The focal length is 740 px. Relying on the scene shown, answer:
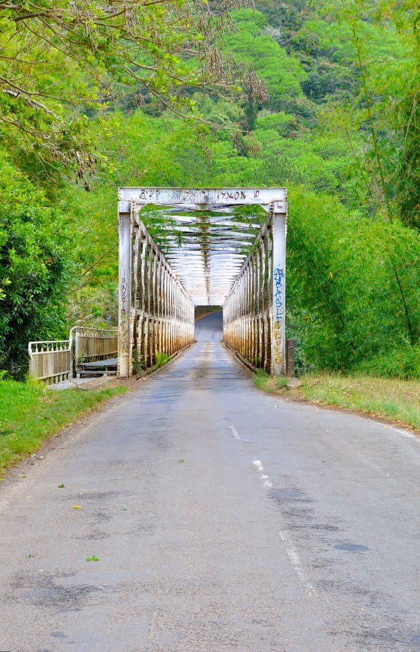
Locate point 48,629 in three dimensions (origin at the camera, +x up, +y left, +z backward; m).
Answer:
(-1.72, 0.92, -4.21)

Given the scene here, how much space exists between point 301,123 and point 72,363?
161 ft

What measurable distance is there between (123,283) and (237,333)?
31.7 metres

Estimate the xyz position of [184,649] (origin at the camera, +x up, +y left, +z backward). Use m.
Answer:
(-1.71, 0.14, -3.91)

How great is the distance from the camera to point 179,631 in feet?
13.6

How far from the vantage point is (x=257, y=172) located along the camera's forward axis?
55156 millimetres

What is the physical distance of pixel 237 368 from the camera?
120 ft

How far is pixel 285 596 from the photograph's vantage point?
470cm

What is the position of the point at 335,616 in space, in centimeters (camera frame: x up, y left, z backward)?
(-171, -74, -436)

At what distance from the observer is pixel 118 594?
4.75m

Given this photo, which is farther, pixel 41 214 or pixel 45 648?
pixel 41 214

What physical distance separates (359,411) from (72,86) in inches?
344

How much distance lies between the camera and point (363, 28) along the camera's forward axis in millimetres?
22344

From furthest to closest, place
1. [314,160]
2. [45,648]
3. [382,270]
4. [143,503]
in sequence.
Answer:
[314,160], [382,270], [143,503], [45,648]

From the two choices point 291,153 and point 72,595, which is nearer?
point 72,595

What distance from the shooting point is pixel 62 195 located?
3397 centimetres

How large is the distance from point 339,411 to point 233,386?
349 inches

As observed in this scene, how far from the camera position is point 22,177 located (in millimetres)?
24109

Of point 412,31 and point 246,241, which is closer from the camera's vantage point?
point 412,31

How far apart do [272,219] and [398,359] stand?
7.48 meters

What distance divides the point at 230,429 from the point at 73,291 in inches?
1183

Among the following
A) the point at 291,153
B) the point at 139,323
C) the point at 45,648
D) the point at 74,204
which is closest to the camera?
the point at 45,648

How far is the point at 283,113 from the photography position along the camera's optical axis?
72.4 metres
